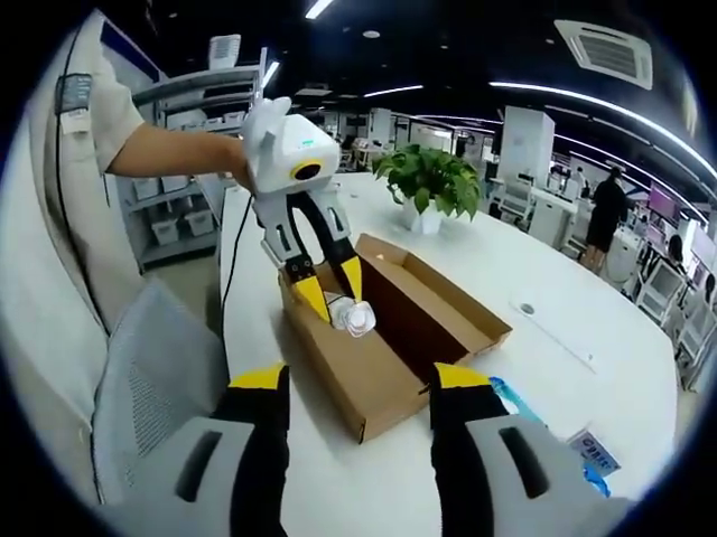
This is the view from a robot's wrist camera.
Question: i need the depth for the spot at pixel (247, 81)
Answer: Somewhere near 179 cm.

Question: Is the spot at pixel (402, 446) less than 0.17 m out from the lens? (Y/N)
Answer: N.

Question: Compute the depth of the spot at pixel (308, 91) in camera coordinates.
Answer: The camera is 482 cm from the spot at pixel (308, 91).

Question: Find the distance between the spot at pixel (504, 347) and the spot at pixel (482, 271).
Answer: About 28 cm.

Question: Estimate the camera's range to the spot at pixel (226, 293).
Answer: I'd estimate 43 cm.

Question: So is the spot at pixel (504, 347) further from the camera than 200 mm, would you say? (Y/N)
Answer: Y.

